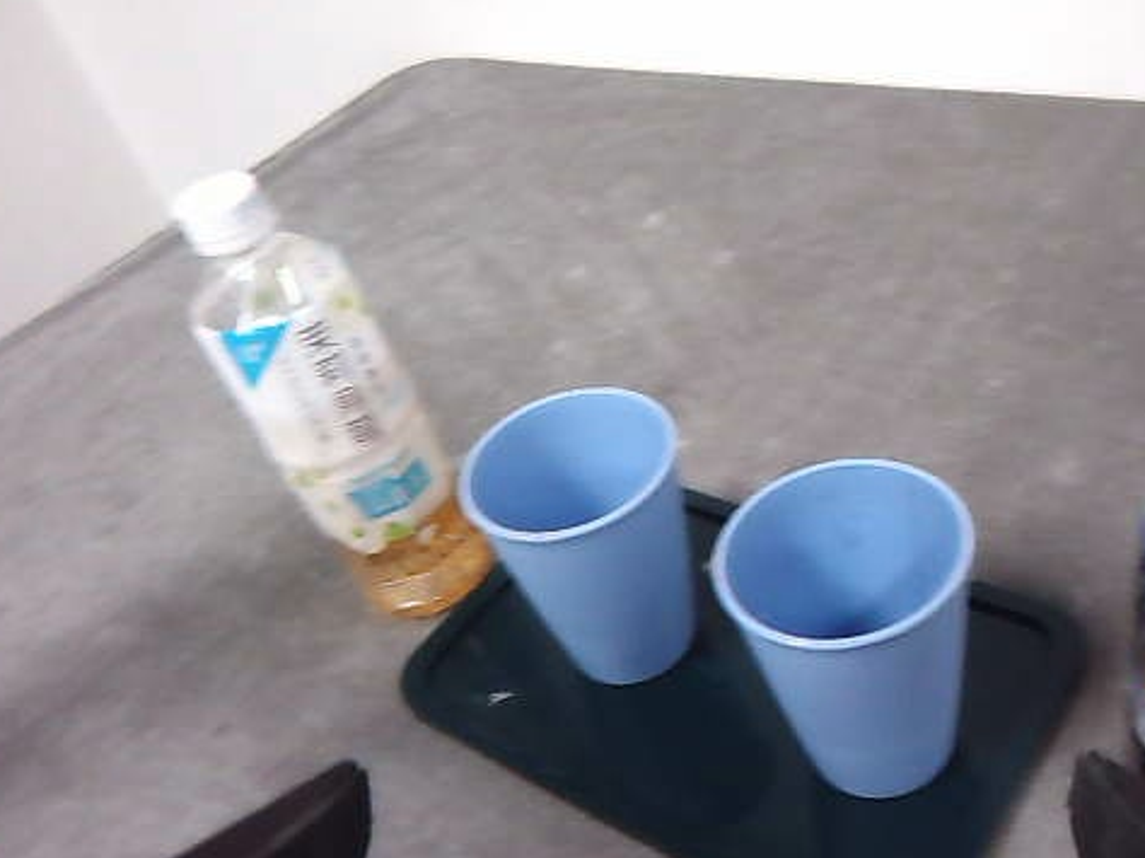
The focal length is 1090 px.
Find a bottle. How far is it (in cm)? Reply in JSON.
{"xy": [283, 327], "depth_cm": 40.4}
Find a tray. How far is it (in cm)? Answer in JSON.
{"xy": [687, 757], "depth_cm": 42.8}
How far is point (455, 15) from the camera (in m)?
0.948
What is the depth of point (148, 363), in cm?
72.8
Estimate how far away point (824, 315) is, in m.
0.613
